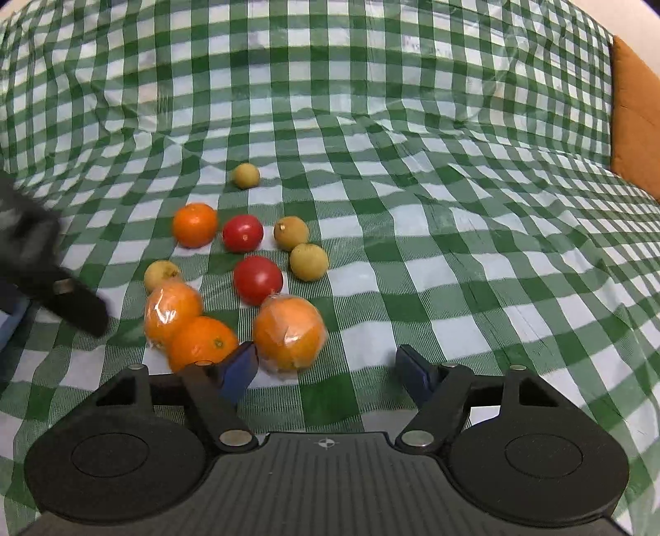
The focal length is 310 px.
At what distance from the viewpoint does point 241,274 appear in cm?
18.4

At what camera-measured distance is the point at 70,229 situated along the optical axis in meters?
0.238

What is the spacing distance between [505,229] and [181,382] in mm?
288

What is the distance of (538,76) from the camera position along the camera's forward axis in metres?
0.408

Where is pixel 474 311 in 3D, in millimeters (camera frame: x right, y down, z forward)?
(100, 24, 192)

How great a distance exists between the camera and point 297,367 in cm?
14.2

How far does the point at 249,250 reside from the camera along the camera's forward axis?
0.222m

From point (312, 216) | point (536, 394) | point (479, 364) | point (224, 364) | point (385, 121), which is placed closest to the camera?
point (536, 394)

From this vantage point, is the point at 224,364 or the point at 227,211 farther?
the point at 227,211

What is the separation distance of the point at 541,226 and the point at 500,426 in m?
0.307

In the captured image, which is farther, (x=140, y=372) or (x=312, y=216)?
(x=312, y=216)

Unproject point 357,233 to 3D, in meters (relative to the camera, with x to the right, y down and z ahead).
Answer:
(0.024, -0.034, 0.242)

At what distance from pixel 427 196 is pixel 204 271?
216mm

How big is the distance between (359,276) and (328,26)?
0.411 meters

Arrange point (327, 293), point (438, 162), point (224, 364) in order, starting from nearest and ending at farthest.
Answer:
point (224, 364) < point (327, 293) < point (438, 162)

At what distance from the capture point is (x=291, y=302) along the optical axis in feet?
0.491

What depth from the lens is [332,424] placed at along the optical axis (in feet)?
0.441

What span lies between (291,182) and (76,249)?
22.4 cm

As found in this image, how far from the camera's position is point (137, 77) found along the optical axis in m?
0.342

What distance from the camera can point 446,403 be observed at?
71mm

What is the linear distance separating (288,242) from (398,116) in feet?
1.080

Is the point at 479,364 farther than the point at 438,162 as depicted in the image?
No

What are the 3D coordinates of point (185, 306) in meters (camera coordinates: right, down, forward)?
(-0.079, 0.016, 0.157)
